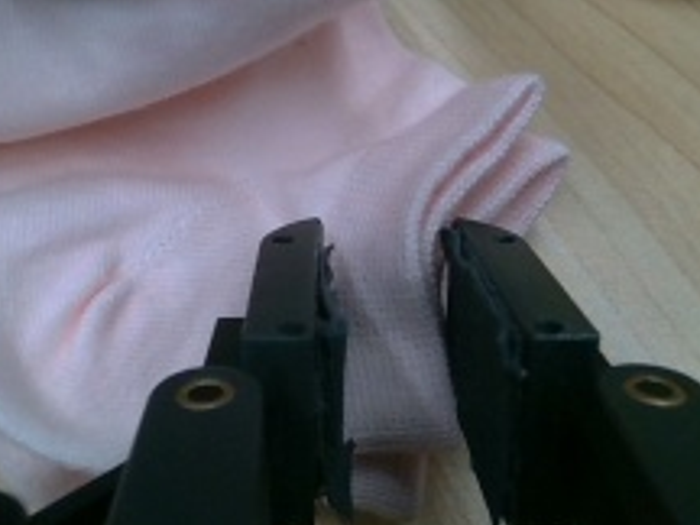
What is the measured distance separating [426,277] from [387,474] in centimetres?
2.8

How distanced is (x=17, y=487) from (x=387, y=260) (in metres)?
0.057

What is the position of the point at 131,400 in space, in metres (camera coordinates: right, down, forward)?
(-0.029, 0.018, 0.092)

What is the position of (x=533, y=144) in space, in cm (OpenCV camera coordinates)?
(2.8, -1.8, 10.7)

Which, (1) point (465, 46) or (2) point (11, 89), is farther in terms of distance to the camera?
(1) point (465, 46)

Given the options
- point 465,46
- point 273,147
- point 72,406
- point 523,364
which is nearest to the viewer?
point 523,364

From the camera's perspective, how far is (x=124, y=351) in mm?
94

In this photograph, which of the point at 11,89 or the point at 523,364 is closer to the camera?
the point at 523,364

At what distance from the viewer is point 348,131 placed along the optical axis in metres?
0.114

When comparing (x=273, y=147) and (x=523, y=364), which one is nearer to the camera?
(x=523, y=364)

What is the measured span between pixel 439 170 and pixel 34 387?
0.200 ft

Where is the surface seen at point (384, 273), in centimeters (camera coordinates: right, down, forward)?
(0.4, 0.1, 9.4)

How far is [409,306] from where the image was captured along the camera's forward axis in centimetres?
9.3

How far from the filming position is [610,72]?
140 mm

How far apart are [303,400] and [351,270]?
0.031m

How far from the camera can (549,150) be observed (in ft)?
0.352

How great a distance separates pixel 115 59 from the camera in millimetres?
98

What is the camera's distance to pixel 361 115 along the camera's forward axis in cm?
11.6

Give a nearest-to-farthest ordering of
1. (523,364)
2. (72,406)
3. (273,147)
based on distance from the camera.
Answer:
1. (523,364)
2. (72,406)
3. (273,147)

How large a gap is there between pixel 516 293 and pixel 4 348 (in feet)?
0.212

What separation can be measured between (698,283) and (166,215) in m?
0.090

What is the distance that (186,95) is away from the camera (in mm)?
109

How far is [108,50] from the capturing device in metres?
0.097
